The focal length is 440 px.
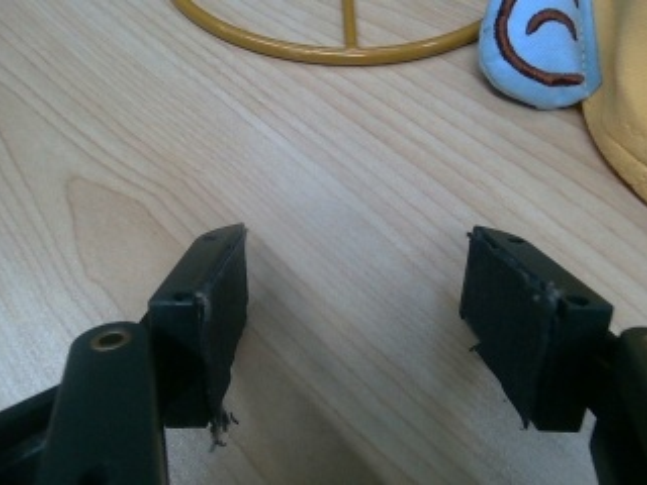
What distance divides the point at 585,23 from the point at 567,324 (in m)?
0.113

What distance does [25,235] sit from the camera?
11.7cm

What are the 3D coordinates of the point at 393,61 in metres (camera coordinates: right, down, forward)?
(0.024, -0.062, 0.150)

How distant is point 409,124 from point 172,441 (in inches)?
4.29

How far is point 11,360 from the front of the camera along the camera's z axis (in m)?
0.102

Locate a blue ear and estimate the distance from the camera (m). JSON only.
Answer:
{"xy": [542, 51], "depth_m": 0.133}

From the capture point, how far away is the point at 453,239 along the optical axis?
0.390ft

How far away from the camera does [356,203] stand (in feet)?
0.407

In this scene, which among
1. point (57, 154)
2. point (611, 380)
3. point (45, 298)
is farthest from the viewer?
point (57, 154)

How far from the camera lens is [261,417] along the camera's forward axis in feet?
0.318

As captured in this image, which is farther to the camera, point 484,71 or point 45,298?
point 484,71

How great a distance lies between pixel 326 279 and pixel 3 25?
156 millimetres

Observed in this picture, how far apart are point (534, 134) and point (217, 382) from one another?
119mm

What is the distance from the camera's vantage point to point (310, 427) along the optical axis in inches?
3.80

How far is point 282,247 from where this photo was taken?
11.7cm

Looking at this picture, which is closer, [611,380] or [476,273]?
[611,380]

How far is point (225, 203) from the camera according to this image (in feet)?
0.405

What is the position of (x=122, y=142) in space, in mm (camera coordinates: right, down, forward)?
(-62, -31, 133)
